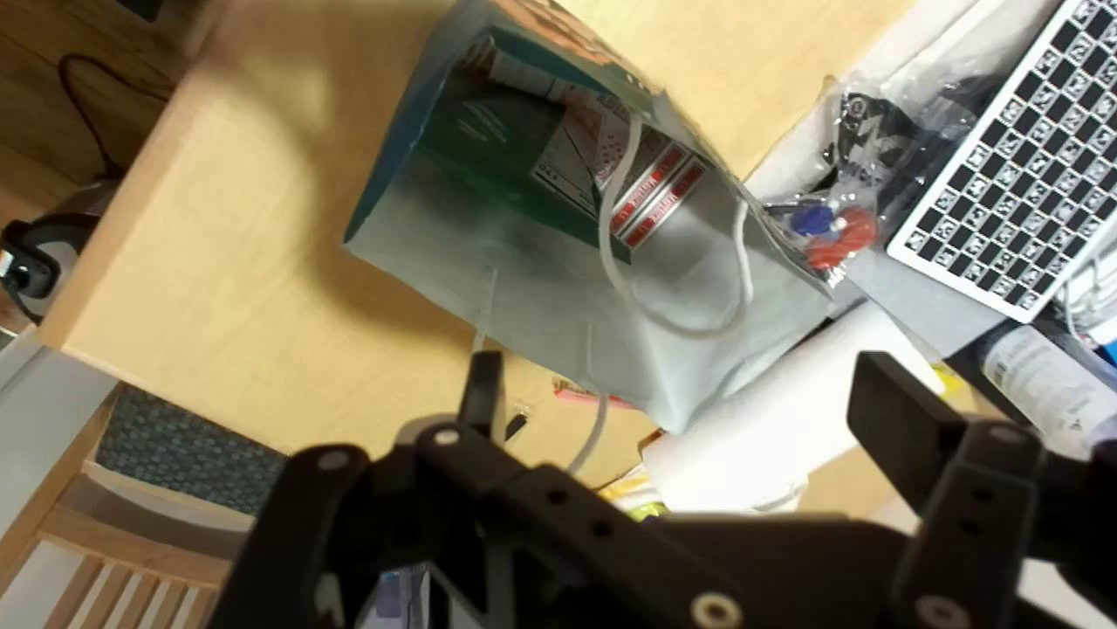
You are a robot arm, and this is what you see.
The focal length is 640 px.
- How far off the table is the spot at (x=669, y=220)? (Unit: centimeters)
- 8.0 centimetres
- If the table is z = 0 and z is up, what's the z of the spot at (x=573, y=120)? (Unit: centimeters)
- 2.6 centimetres
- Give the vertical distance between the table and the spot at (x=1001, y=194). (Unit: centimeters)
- 5.6 centimetres
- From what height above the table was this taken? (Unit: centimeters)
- 52.1 centimetres
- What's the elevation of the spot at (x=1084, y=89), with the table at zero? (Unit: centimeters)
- 4.5 centimetres
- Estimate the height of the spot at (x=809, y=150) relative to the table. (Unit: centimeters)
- 2.8 centimetres
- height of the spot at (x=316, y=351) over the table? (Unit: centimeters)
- 0.0 centimetres
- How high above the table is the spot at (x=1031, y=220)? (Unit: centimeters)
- 5.6 centimetres
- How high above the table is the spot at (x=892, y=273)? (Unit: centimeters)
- 3.9 centimetres
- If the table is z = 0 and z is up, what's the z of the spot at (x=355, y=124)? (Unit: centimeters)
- 0.0 centimetres
